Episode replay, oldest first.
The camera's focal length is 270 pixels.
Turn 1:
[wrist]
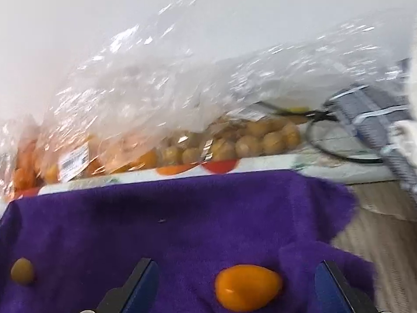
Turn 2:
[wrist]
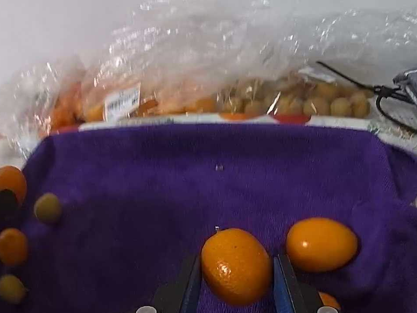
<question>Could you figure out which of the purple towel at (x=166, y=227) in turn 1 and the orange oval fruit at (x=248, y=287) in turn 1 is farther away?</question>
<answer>The purple towel.</answer>
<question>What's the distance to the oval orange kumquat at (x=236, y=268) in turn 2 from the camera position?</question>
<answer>Close to 4.4 in.</answer>
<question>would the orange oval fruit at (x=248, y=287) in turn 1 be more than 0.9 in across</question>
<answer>yes</answer>
